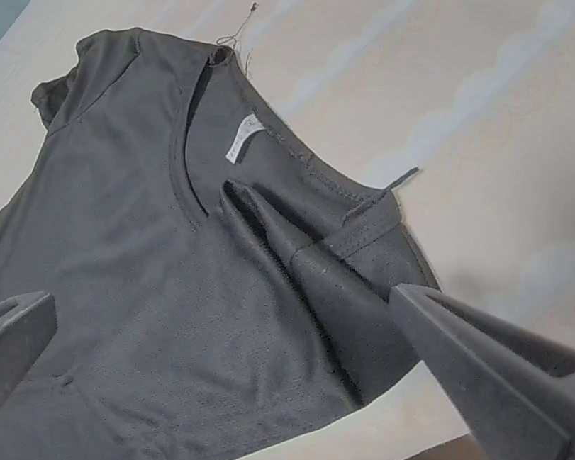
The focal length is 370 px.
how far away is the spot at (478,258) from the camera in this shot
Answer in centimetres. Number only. 14.5
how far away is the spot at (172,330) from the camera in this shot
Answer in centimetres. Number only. 19.8
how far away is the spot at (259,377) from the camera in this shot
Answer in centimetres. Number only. 16.5
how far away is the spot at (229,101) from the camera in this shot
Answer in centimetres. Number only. 23.4
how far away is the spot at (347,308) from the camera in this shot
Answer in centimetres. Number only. 15.4
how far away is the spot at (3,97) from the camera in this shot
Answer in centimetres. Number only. 61.2
